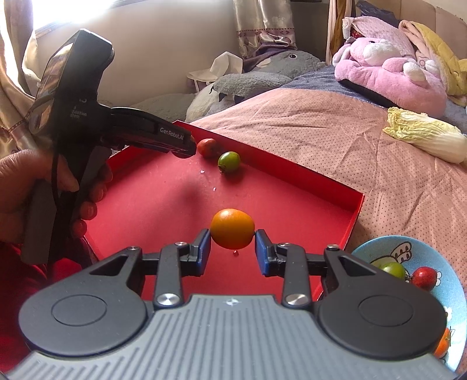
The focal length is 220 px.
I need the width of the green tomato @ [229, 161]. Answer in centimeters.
around 3.1 cm

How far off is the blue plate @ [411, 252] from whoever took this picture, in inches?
around 7.0 in

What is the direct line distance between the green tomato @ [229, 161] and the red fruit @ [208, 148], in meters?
around 0.051 m

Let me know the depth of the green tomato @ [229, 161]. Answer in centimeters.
around 29.9 cm

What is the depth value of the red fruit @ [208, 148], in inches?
around 13.0 in

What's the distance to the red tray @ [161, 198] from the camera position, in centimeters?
around 28.3 cm

